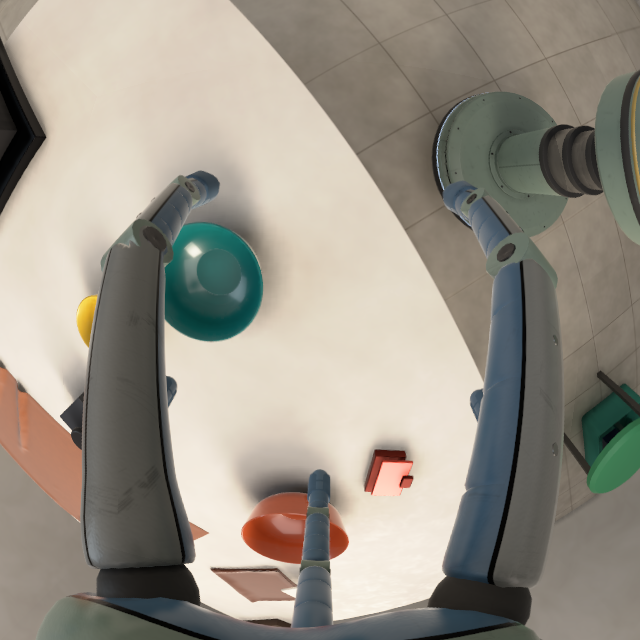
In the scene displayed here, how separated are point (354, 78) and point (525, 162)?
632 millimetres

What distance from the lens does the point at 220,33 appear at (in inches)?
10.64

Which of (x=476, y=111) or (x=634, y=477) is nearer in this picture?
(x=476, y=111)

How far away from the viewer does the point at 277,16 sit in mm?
786

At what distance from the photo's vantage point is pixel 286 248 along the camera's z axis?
368 mm

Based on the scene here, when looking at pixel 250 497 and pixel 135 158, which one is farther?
pixel 250 497

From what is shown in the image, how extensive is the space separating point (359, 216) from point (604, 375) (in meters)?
1.68

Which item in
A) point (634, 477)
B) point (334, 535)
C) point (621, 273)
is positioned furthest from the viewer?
point (634, 477)

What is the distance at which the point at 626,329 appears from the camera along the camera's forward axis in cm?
116.3

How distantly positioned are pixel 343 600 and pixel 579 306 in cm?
144.6

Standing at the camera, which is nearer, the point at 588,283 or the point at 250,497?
the point at 250,497

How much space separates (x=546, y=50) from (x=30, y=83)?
1.56 meters

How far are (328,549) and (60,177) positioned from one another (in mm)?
523

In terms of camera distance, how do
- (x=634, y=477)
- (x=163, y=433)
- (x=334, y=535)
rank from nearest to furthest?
(x=163, y=433) < (x=334, y=535) < (x=634, y=477)

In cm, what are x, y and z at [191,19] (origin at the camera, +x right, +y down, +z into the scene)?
(-15.5, -36.3, 26.0)

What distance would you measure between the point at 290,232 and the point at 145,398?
13.20 inches

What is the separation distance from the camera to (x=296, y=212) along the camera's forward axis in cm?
35.3

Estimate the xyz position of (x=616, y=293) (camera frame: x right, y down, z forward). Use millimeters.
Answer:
(1384, -124, 1100)

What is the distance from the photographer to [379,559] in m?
0.62

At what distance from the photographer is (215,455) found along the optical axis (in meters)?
0.49

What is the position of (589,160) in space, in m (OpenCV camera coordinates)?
(0.472, -0.279, 0.394)

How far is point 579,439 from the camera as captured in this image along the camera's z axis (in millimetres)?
1424

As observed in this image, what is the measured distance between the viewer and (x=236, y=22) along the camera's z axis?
0.869 feet
